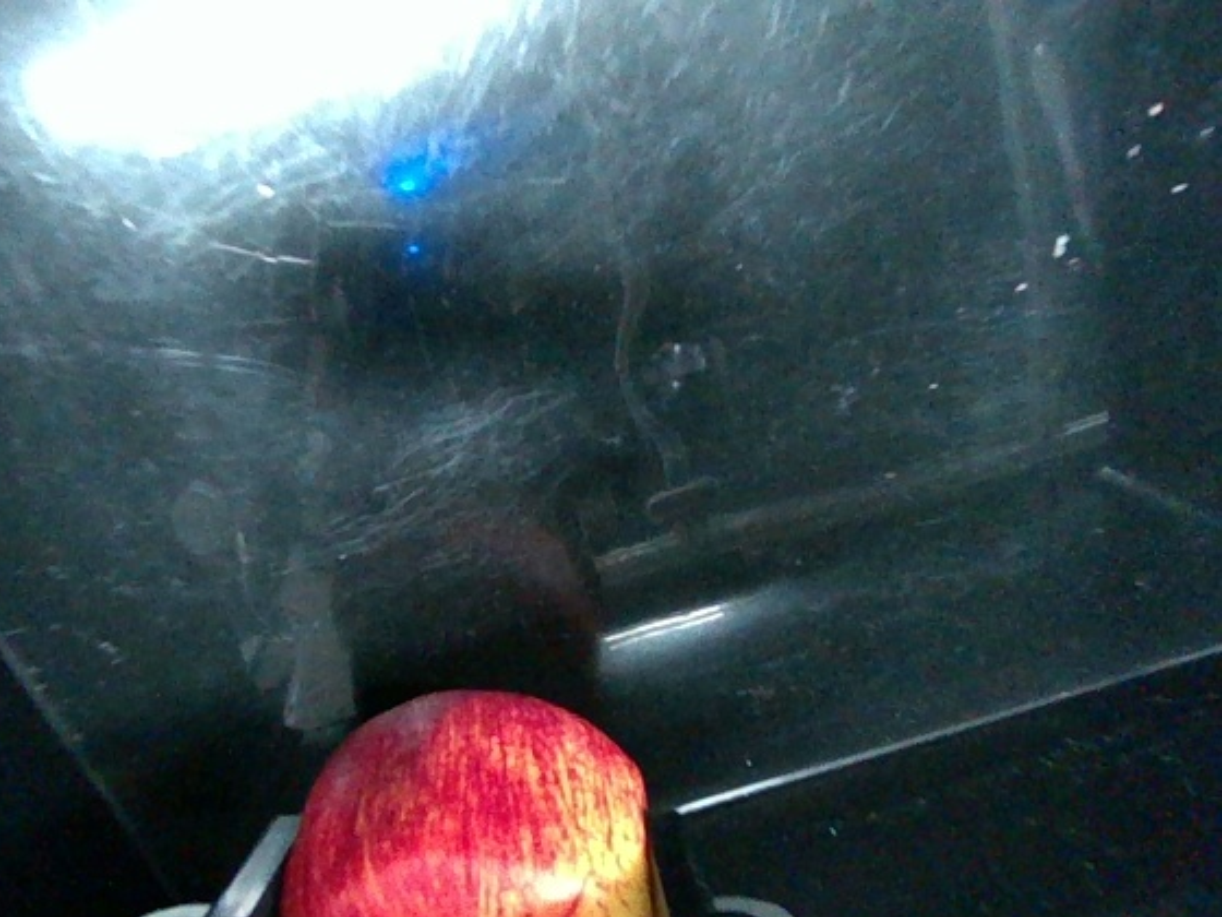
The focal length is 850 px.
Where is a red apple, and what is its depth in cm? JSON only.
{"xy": [472, 904], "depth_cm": 12.6}
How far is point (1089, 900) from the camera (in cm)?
16.9
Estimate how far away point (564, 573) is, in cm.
17.7
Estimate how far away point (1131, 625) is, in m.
0.20
